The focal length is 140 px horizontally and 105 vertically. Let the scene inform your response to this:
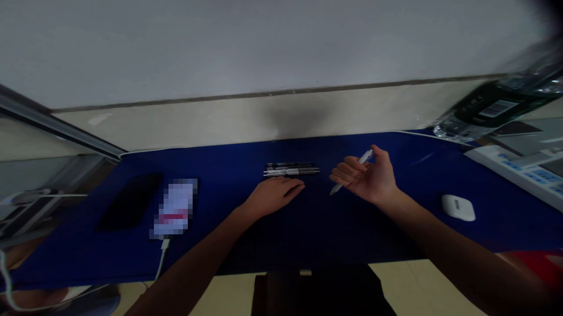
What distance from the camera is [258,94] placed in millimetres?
320

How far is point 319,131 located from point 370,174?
23.6 centimetres

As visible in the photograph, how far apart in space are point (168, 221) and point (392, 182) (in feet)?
1.455

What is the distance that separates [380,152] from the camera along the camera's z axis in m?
0.252

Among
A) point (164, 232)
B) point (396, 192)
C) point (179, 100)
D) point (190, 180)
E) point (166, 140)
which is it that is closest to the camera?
point (396, 192)

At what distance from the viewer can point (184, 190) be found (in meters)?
0.350

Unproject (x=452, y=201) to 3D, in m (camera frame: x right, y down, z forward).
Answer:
(0.336, 0.122, 0.280)

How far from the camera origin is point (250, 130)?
1.303ft

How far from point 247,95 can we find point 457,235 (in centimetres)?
51.5

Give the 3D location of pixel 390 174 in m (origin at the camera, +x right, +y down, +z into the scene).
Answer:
(0.177, 0.043, 0.237)

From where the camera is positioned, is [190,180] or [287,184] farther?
[190,180]

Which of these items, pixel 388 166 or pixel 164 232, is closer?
pixel 388 166

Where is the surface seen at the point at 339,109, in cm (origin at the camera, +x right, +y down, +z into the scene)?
(14.0, -16.5, 37.0)

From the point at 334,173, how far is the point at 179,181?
0.373 meters

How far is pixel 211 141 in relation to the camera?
41.3 centimetres

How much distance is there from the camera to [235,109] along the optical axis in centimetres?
34.4

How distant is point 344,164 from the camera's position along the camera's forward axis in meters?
0.262

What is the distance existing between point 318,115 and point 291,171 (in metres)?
0.215

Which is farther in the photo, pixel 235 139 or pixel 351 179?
pixel 235 139

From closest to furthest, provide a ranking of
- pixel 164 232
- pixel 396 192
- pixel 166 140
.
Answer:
pixel 396 192 < pixel 164 232 < pixel 166 140

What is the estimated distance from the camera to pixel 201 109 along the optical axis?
33.6 centimetres

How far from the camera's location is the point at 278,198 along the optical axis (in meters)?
0.277

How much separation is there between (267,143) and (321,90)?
0.779ft
